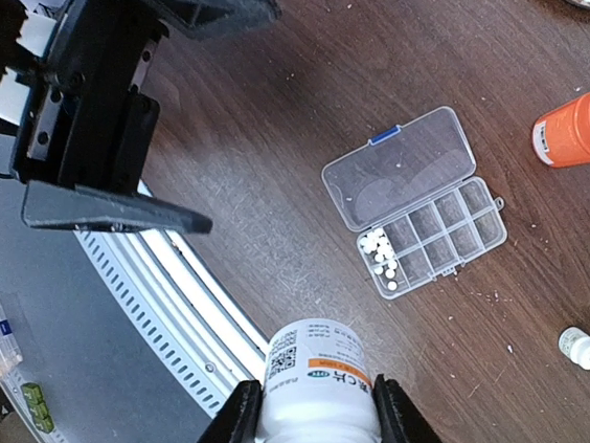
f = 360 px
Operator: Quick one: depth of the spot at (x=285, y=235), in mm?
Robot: ~338 millimetres
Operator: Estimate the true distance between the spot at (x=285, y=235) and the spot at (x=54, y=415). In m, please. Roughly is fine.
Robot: ~0.53 metres
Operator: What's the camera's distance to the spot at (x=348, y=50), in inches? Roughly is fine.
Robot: ~12 inches
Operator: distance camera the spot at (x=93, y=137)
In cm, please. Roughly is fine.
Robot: ~15 centimetres
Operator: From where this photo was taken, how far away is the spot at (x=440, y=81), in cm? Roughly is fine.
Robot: ~29 centimetres
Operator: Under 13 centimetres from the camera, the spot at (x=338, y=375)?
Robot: yes
